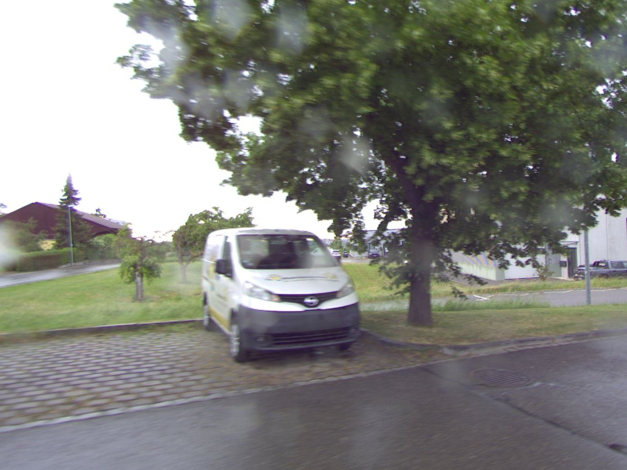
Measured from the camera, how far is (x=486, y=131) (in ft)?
16.1

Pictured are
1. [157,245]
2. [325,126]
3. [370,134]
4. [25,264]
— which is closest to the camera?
[325,126]

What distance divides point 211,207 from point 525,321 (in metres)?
46.9

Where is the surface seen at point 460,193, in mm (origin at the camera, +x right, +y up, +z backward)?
(2007, 548, -5871)

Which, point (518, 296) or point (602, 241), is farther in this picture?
point (602, 241)

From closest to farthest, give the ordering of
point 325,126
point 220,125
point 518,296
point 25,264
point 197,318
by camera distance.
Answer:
point 325,126 < point 220,125 < point 197,318 < point 518,296 < point 25,264

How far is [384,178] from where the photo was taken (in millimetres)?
10882

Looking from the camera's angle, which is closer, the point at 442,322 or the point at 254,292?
the point at 254,292

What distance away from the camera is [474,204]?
5.59m

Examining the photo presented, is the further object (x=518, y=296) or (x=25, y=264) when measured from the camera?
(x=25, y=264)

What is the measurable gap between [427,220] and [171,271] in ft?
140

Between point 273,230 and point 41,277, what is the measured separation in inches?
1724

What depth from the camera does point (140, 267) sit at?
31.6 m

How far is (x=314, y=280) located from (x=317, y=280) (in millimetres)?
45

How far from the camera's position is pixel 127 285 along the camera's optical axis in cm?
3715

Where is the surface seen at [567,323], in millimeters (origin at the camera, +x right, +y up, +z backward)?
(4670, -1566, -7630)

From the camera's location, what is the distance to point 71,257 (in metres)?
64.7

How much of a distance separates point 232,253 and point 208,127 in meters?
1.73

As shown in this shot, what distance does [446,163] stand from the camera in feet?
16.7

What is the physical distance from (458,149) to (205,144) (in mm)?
3654

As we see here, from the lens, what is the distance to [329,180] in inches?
236

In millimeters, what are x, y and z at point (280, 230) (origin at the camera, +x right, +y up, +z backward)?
(-512, 76, -7146)

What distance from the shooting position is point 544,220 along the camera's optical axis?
6.98 meters
